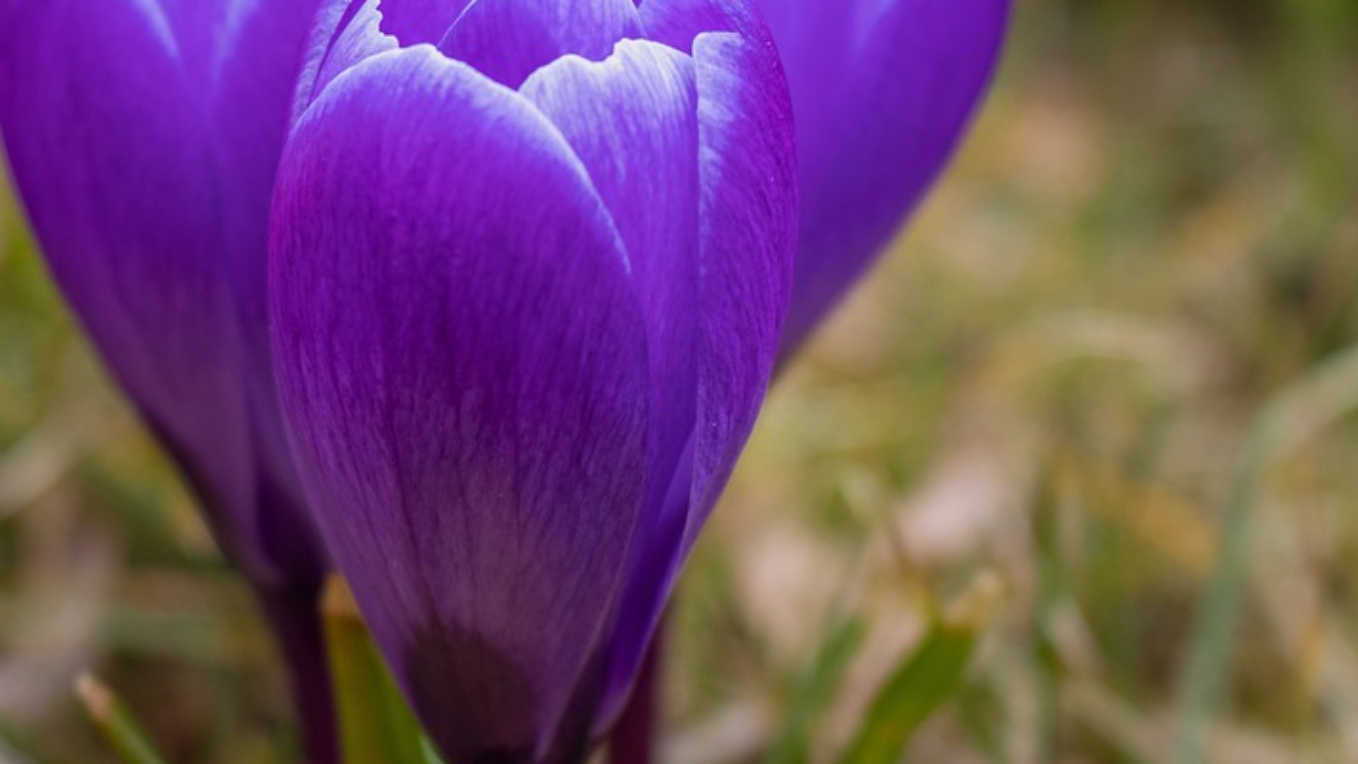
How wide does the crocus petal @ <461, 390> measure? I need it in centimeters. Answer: approximately 1.8 centimeters
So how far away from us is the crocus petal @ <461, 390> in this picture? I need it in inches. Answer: approximately 7.3 inches
